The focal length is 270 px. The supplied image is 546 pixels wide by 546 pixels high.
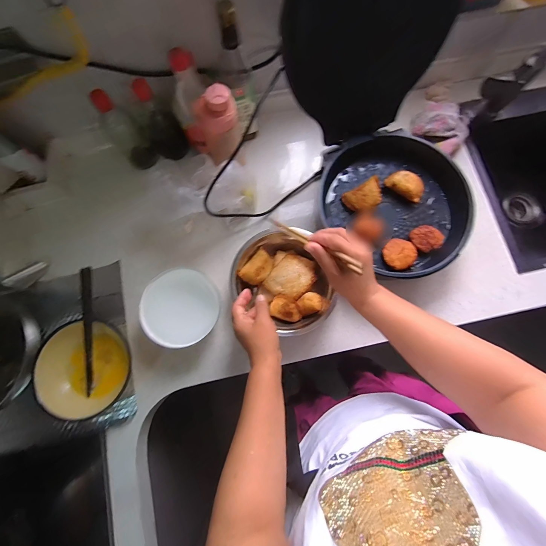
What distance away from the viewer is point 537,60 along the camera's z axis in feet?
1.841

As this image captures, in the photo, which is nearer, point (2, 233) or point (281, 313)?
point (281, 313)

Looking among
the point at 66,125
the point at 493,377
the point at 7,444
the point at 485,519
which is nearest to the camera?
the point at 485,519

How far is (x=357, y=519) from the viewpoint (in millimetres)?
198

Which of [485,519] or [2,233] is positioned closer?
[485,519]

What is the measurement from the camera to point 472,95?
0.690 meters

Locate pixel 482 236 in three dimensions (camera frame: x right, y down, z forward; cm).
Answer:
(49.1, -8.6, 62.5)

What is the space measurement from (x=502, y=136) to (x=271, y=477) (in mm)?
1270

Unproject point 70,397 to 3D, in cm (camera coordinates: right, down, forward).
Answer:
(-38.4, 23.5, 50.0)

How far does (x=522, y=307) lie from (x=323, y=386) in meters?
0.851

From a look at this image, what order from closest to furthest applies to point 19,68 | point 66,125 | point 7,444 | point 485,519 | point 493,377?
point 485,519, point 493,377, point 19,68, point 7,444, point 66,125

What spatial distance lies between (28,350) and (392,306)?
2.102ft

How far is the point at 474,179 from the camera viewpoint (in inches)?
25.84

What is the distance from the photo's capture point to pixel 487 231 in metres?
0.627

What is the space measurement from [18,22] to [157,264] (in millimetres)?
547

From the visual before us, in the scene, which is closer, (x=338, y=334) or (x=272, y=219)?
(x=338, y=334)

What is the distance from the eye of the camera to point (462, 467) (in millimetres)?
217

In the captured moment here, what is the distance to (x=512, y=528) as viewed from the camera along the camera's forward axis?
7.05 inches

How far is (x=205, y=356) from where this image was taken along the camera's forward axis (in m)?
0.568

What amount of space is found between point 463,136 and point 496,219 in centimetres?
22.1

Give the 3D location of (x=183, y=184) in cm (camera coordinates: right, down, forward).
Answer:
(-18.0, -17.6, 53.1)

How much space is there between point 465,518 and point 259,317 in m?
0.299

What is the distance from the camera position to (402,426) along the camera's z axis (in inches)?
13.19
